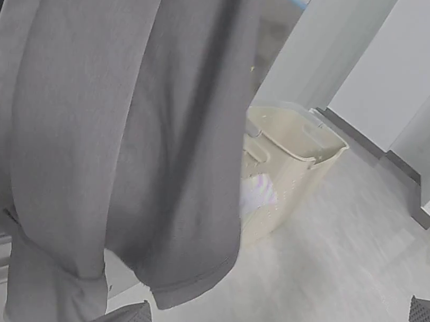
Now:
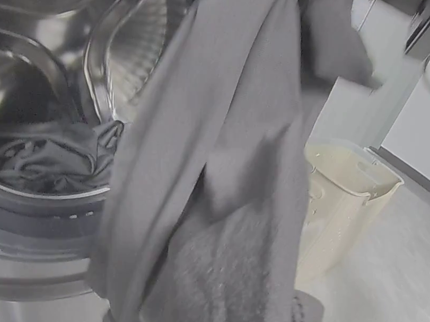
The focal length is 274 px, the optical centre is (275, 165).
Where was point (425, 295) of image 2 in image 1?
[366, 254]
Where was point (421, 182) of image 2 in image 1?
[365, 145]
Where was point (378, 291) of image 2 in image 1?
[321, 250]
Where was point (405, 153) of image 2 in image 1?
[351, 115]
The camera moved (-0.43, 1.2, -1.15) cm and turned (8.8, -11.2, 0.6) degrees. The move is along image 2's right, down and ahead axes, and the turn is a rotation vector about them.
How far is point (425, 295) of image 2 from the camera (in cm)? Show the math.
Match in image 1: (366, 254)
Lens distortion: too large to triangulate
Estimated depth ≈ 94.8 cm
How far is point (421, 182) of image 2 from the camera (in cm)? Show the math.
Match in image 1: (365, 145)
Lens distortion: too large to triangulate
Estimated depth ≈ 226.5 cm
